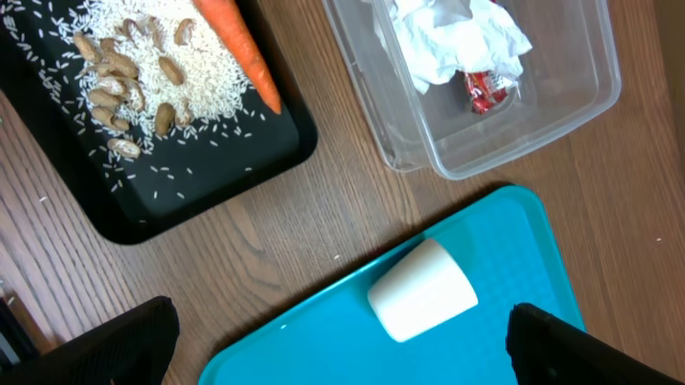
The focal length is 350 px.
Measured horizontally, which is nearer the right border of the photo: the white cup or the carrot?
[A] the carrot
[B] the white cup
[B]
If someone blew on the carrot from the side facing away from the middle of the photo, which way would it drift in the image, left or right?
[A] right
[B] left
[A]
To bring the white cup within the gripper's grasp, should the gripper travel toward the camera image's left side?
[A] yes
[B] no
[B]
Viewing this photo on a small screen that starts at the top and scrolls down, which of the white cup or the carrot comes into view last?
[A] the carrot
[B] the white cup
[B]
